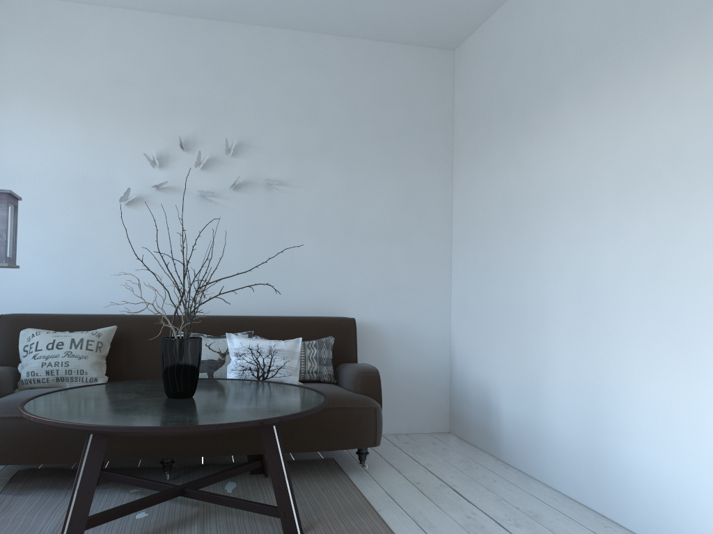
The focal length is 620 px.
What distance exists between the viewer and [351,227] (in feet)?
14.2

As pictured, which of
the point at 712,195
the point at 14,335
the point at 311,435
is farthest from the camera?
the point at 14,335

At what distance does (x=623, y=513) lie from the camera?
8.72ft

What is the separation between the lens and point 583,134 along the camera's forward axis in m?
3.00

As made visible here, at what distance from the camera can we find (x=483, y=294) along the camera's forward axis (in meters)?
4.01

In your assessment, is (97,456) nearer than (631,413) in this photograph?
Yes

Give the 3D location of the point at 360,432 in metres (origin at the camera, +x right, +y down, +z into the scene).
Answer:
(0.02, 0.83, 3.32)

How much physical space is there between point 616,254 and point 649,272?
0.74ft

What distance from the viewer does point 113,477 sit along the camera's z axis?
2.95m

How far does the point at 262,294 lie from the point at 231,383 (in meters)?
1.02

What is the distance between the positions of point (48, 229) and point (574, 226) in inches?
122

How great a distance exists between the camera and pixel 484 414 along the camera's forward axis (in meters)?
3.94

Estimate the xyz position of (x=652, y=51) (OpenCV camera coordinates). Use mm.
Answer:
(1226, -944, 2561)

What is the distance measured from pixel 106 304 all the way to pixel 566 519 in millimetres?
2926

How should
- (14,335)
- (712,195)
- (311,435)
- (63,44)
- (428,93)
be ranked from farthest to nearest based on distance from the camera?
(428,93) > (63,44) > (14,335) > (311,435) > (712,195)

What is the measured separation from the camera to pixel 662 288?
247 cm

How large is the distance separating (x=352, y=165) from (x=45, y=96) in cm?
201

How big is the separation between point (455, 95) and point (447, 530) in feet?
10.3

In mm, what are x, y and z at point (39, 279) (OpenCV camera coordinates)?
(-1965, 10, 3826)

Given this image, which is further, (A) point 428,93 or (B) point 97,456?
(A) point 428,93

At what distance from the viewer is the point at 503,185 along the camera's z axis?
3.79 metres

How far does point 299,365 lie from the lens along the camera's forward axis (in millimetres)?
3678

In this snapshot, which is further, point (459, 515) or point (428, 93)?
point (428, 93)
